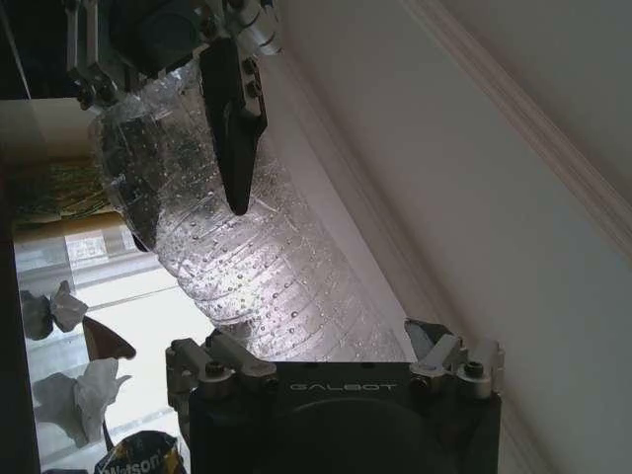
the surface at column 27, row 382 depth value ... 30.3 cm.
